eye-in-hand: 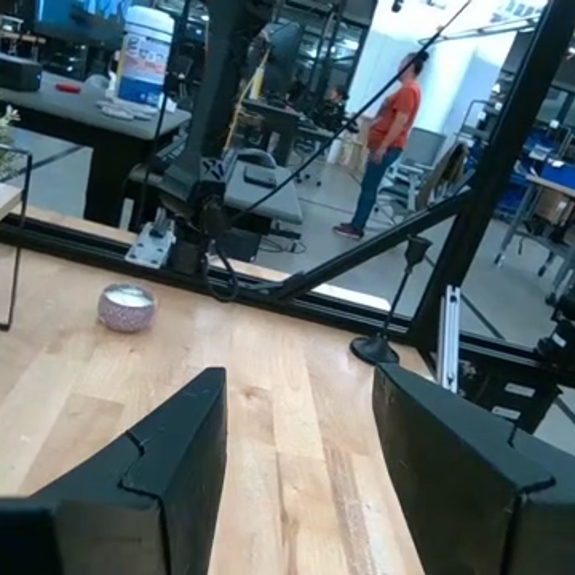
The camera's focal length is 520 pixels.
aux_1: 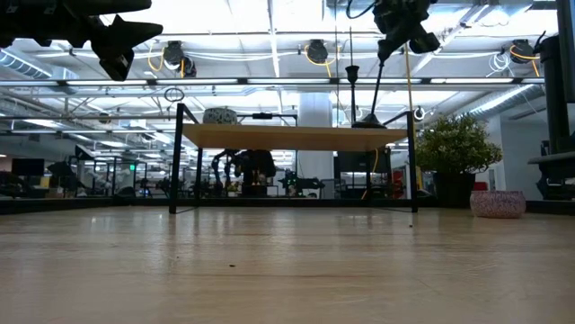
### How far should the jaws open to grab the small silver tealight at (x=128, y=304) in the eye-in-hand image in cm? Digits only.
6

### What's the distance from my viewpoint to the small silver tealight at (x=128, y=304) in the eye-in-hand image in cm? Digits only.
56

